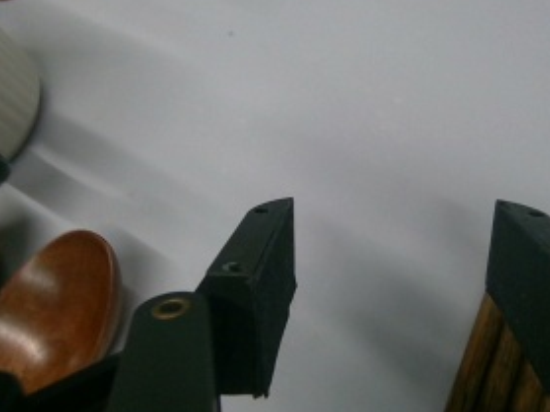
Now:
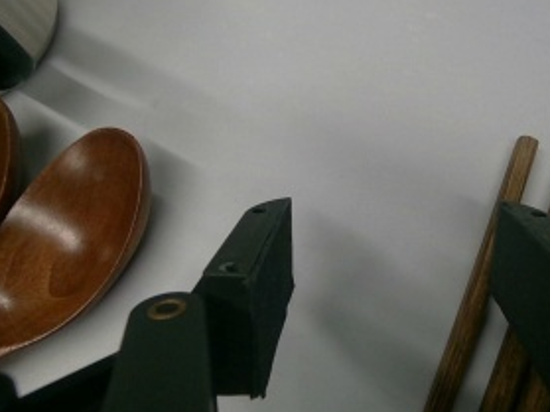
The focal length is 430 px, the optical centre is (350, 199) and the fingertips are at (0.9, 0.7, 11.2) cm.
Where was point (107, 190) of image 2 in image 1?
[80, 289]
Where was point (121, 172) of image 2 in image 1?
[92, 272]
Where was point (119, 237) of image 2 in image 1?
[90, 338]
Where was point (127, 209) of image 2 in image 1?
[99, 308]
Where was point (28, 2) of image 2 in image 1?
[7, 97]
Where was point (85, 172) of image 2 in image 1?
[58, 272]
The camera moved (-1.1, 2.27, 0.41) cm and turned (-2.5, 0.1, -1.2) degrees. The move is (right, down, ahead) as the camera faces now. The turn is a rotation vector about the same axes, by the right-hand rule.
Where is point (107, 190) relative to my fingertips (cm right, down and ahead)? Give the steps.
Match in image 1: (80, 289)
Lens distortion: small
With the camera's turn undone = (80, 289) rotated by (2.5, -0.1, 1.2) degrees = (79, 264)
Parallax in y = 264 - 190 = 74 px
Pixels from centre = 264 - 199 = 65 px
Depth = (focal length * move down - pixels from centre * move ahead) / parallax = (430 * 2.27 - 65 * 0.41) / 74 = (976.1 - 26.65) / 74 = 949.45 / 74 = 12.8 cm
Right of the camera = (x - centre x) * depth / focal length = (107 - 350) * 12.8 / 430 = -7.2 cm
Down from the camera = (y - centre y) * depth / focal length = (190 - 199) * 12.8 / 430 = -0.3 cm
From the fingertips = (right, down, depth) - fingertips = (-7.2, -0.3, 12.8) - (0.9, 0.7, 11.2) = (-8.1, -1.0, 1.6) cm
Between the fingers? no
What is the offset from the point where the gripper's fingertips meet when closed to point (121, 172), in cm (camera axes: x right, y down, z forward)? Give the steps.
Match in image 1: (92, 272)
Lens distortion: small
With the camera's turn undone = (92, 272) rotated by (2.5, -0.1, 1.2) degrees = (91, 248)
Parallax in y = 248 - 172 = 76 px
Pixels from centre = 248 - 199 = 49 px
Depth = (focal length * move down - pixels from centre * move ahead) / parallax = (430 * 2.27 - 49 * 0.41) / 76 = (976.1 - 20.09) / 76 = 956.01 / 76 = 12.6 cm
Right of the camera = (x - centre x) * depth / focal length = (121 - 350) * 12.6 / 430 = -6.7 cm
Down from the camera = (y - centre y) * depth / focal length = (172 - 199) * 12.6 / 430 = -0.8 cm
From the fingertips = (right, down, depth) - fingertips = (-6.7, -0.8, 12.6) - (0.9, 0.7, 11.2) = (-7.6, -1.5, 1.4) cm
Between the fingers? no
